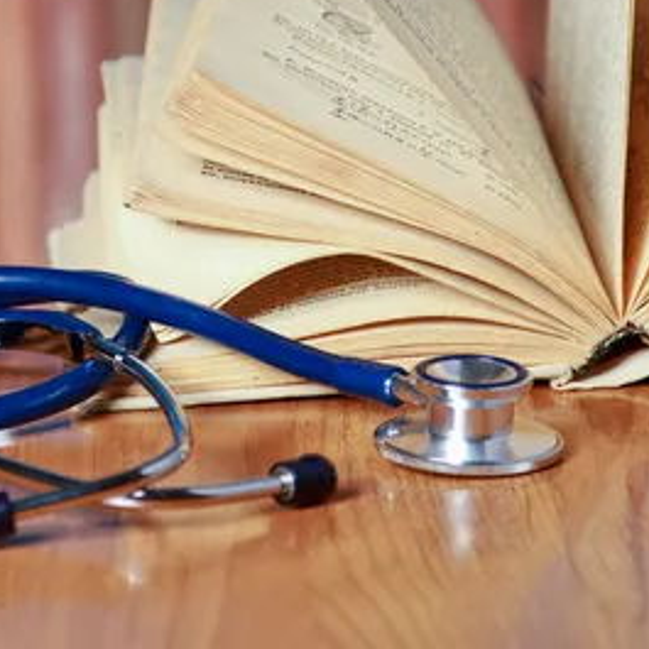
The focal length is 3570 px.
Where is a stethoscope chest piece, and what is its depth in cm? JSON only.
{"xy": [468, 422], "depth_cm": 84.5}
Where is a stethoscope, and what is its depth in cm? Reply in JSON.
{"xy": [55, 319], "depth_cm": 87.5}
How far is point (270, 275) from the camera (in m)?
0.894
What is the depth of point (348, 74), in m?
0.900
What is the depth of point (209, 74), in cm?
87.0
